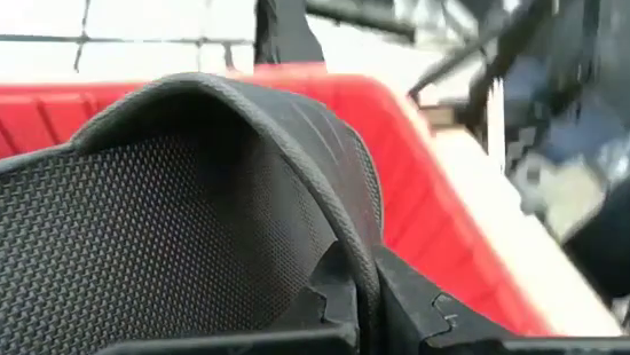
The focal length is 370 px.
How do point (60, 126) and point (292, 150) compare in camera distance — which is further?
point (60, 126)

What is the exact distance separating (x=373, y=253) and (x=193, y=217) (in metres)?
0.070

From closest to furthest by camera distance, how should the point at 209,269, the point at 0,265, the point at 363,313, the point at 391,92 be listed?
1. the point at 363,313
2. the point at 0,265
3. the point at 209,269
4. the point at 391,92

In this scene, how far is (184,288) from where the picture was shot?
0.127 m

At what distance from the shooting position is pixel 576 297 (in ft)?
1.643

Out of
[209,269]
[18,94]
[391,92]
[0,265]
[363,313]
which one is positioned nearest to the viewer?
[363,313]

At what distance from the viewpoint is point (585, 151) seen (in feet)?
4.203

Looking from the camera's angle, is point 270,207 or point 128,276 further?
point 270,207

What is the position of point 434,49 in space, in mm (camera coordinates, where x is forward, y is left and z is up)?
(884, -287, 304)

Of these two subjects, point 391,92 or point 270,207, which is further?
point 391,92

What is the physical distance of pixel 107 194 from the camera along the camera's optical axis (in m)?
0.119

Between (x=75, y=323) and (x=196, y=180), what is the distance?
5.7 centimetres

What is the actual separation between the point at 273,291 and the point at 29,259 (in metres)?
0.078

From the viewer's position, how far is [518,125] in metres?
0.763

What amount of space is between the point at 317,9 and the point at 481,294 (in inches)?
28.94

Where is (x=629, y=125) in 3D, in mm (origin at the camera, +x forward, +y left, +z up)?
(1456, -1284, 213)

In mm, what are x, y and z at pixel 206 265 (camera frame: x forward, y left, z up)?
(132, 38, -31)

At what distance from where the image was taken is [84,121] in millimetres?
314

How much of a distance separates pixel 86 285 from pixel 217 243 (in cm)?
4.1

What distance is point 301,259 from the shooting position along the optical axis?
0.154 m

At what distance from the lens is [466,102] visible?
687 mm

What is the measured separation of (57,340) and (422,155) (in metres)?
0.285

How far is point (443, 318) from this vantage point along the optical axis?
0.201 ft
